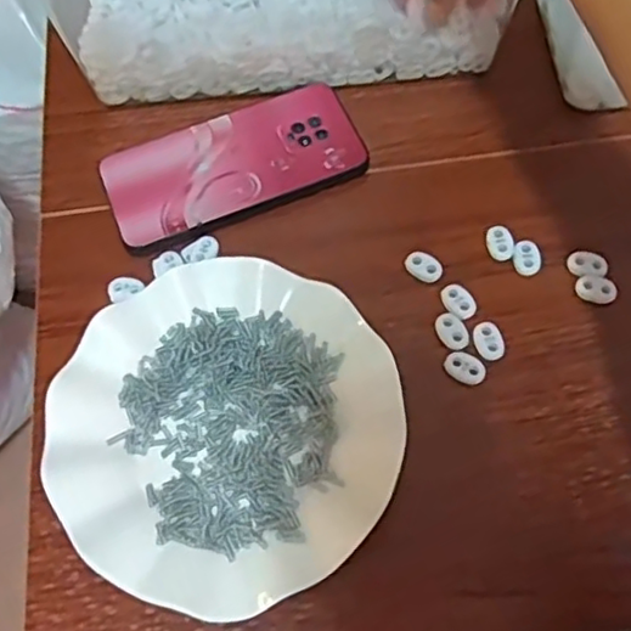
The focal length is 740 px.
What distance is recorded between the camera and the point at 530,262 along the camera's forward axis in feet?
1.451

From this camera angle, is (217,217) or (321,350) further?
(217,217)

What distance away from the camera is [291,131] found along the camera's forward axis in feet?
1.589

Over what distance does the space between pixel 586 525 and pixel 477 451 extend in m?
0.065

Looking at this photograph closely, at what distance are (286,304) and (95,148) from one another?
0.613 feet

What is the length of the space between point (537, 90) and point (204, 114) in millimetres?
227

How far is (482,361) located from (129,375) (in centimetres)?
19.8

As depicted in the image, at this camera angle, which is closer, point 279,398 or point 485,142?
point 279,398

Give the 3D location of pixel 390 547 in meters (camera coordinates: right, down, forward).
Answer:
(0.039, 0.122, 0.390)

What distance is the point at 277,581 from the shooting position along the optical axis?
35.7 cm

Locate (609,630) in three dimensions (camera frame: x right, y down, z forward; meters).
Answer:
(0.144, 0.154, 0.366)

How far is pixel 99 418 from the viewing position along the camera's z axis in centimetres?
40.3

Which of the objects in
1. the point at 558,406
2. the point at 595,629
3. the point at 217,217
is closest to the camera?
the point at 595,629

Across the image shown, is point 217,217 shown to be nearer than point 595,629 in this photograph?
No

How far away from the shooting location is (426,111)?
509mm

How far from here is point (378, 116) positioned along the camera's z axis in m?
0.513

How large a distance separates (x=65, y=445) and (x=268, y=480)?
4.30 inches

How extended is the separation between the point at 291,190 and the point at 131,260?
0.357 feet

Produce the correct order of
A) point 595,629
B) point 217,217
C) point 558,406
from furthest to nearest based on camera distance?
1. point 217,217
2. point 558,406
3. point 595,629

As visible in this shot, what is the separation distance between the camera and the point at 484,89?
1.675ft

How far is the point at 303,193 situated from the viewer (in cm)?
47.1

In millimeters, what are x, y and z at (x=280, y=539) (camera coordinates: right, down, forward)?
(-18, 112, 371)

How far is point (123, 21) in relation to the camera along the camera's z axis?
1.644 feet
